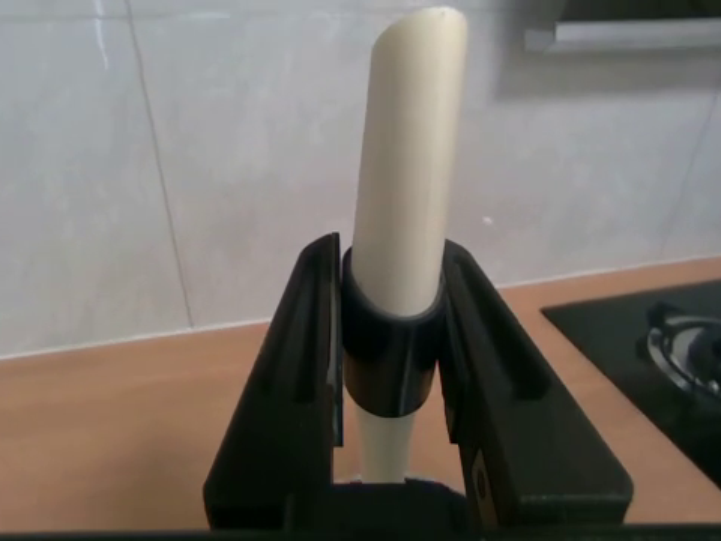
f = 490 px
### between pixel (95, 102) and pixel (682, 111) which is further from camera
pixel (682, 111)

### What's the z-distance of pixel (129, 87) from the camera (m)?
approximately 0.530 m

### Pick the nearer of pixel (232, 290) and pixel (75, 169).
pixel (75, 169)

